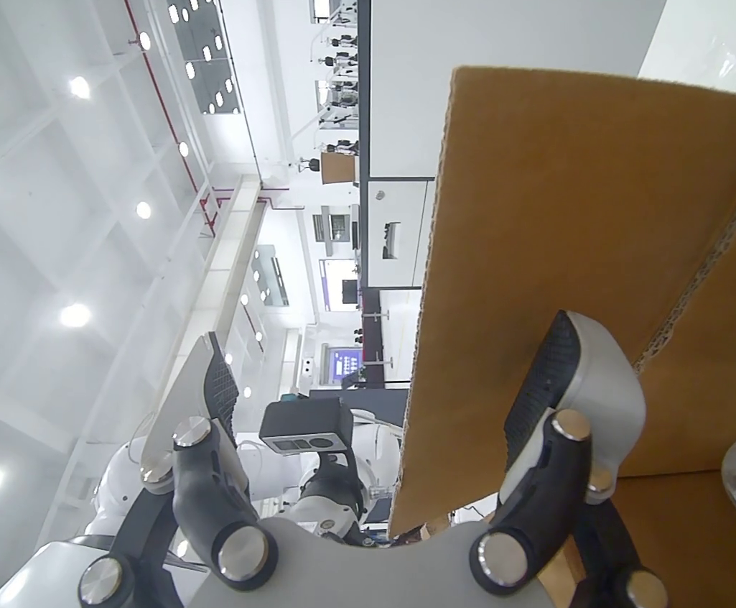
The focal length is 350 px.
**Is the surface at (322, 484) at less than 50 centimeters from the camera? True or false?**
True

**What is the depth value of the surface at (525, 11)? Measure in cm. Reply in plain English.**
Its depth is about 52.8 centimeters.

**Can you tell if the surface at (393, 116) is more than 100 centimeters away from the camera? True or false?**
False

**From this vantage point, how far off is the surface at (440, 43)? Measure in cm. Reply in plain English.**
About 56.3 centimeters from the camera.

